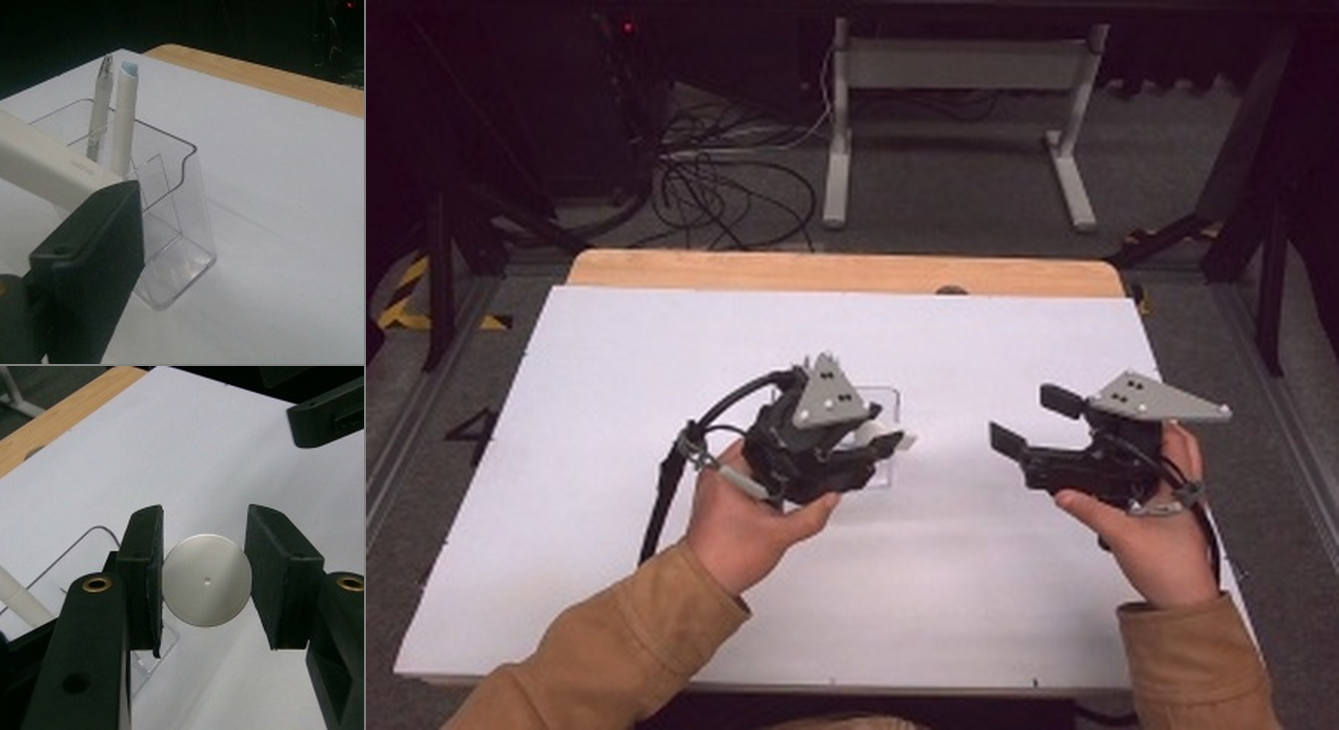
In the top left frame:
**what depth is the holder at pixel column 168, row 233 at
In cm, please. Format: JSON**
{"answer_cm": 23}

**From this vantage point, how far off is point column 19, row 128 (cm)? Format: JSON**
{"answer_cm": 16}

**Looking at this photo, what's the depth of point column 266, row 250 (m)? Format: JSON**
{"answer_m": 0.28}

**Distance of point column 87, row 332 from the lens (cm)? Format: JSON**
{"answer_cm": 7}

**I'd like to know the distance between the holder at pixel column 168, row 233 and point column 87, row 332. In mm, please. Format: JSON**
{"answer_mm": 166}

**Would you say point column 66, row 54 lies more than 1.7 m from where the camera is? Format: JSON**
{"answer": false}

